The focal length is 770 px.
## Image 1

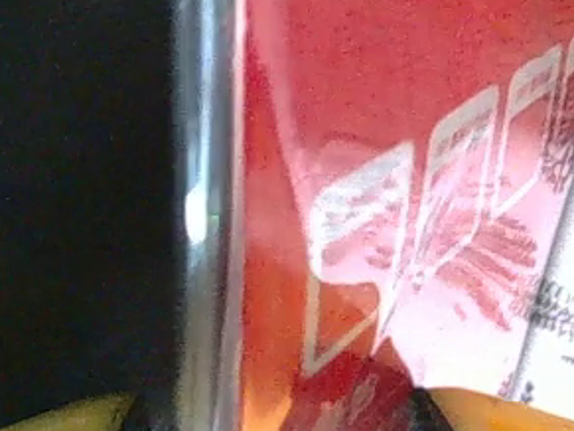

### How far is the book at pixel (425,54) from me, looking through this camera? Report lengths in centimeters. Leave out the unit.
7.4

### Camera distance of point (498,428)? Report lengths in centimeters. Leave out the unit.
8.1

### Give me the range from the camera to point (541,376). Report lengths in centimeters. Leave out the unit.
14.2

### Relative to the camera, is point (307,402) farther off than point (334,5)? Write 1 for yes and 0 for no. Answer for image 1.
1

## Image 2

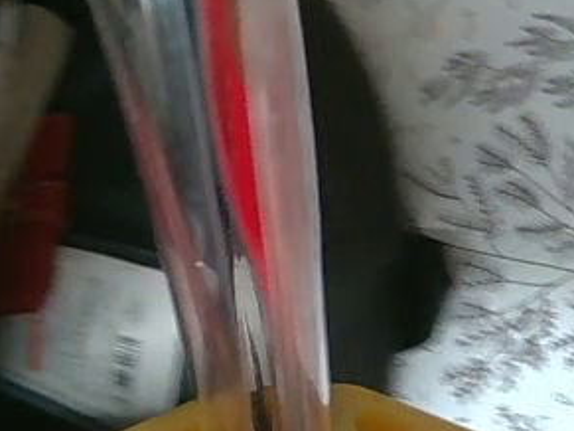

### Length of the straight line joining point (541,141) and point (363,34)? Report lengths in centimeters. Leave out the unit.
9.1

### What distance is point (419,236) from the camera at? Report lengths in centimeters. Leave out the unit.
30.0

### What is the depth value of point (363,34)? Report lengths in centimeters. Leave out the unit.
32.4

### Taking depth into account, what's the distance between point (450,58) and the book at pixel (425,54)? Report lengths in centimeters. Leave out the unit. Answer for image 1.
0.5

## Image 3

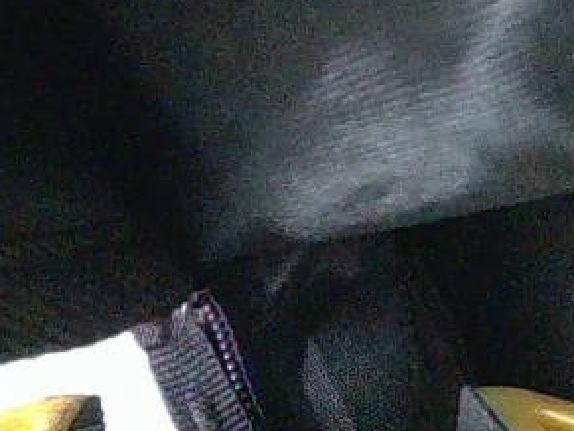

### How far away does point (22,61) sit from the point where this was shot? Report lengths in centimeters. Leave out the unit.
9.5

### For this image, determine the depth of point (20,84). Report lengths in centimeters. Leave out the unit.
9.5

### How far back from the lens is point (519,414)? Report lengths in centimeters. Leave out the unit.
8.4

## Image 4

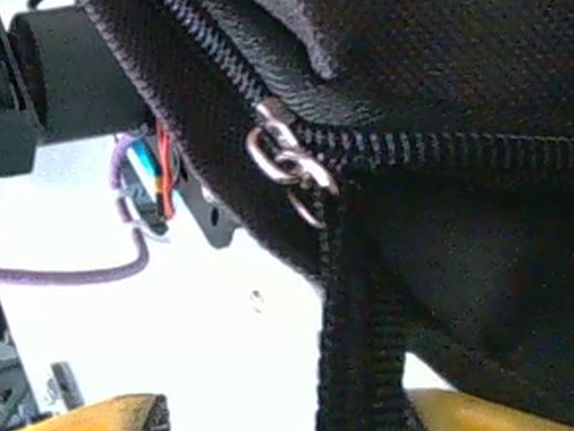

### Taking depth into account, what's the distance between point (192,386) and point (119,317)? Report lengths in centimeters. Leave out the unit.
11.3

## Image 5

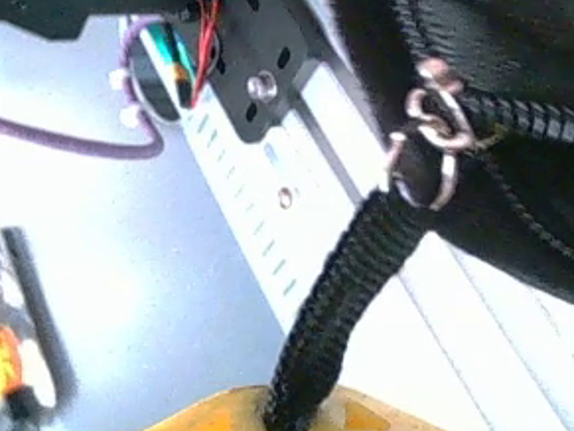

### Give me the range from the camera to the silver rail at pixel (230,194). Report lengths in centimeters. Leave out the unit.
38.9

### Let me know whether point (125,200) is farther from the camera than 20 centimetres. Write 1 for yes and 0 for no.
1

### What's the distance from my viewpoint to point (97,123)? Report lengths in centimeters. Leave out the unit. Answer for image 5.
50.7

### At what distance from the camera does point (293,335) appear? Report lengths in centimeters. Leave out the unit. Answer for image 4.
32.0

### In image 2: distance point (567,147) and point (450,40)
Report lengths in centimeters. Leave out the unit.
6.3

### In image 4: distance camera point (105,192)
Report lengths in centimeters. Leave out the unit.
49.8

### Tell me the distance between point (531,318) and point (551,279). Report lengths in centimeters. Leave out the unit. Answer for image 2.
1.5

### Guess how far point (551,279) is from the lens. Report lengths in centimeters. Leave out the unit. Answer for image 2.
27.0

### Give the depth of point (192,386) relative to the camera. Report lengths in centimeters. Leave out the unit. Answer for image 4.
43.2

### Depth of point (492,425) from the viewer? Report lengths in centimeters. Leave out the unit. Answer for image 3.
8.3

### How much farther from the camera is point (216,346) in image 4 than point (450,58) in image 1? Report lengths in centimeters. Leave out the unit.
31.6

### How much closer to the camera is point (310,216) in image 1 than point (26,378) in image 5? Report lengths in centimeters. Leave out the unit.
60.9

